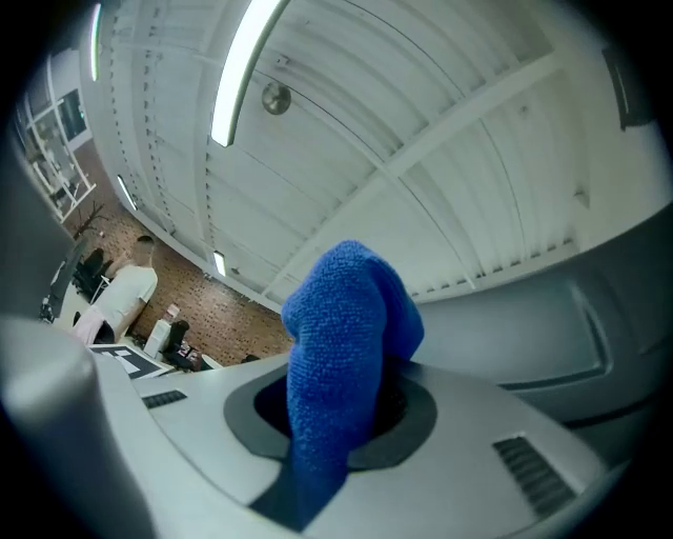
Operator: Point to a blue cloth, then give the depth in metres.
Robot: x=343, y=347, 0.06 metres
